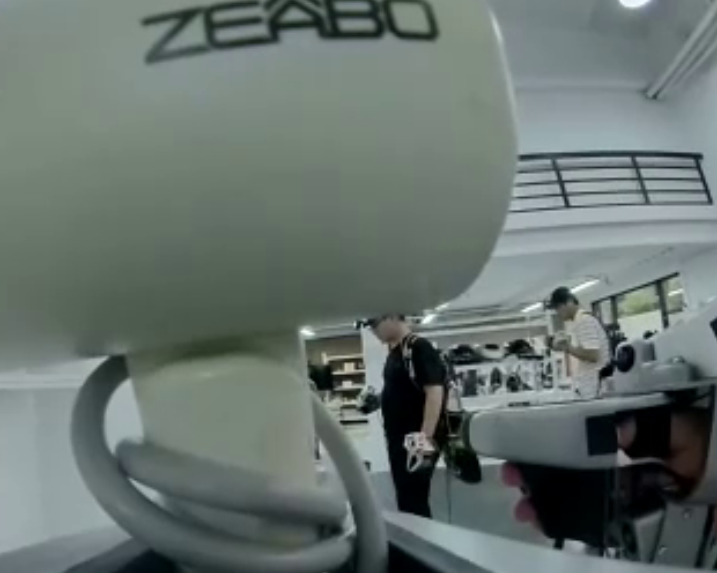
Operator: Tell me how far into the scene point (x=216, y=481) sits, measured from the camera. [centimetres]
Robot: roughly 5.7 cm
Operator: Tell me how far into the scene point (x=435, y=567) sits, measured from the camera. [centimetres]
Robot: roughly 6.4 cm
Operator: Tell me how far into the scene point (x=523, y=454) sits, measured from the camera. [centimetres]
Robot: roughly 16.4 cm
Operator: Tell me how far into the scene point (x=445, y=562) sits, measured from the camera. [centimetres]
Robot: roughly 6.5 cm
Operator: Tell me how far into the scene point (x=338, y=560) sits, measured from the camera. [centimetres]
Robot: roughly 6.6 cm
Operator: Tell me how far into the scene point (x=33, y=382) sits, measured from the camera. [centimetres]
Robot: roughly 57.6 cm
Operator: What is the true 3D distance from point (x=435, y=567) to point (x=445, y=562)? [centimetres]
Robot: roughly 0.3 cm
